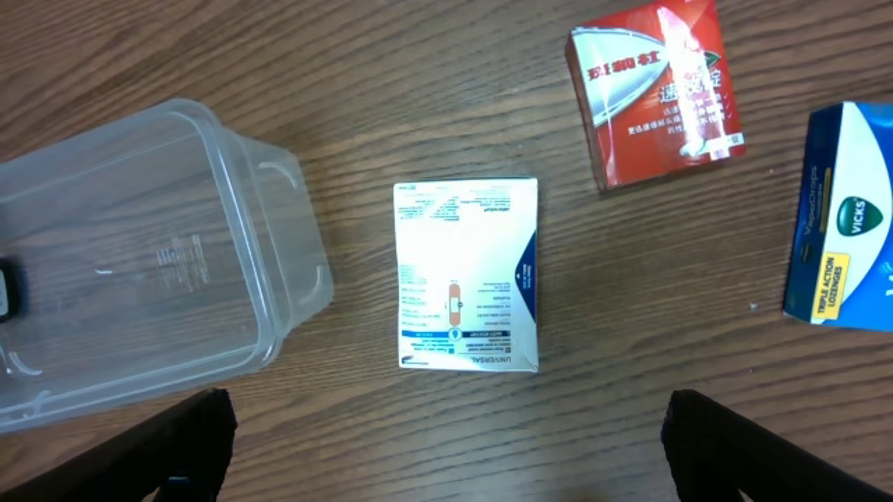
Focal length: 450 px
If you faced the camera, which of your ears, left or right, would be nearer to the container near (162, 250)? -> right
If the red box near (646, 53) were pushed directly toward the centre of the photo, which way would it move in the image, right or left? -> left
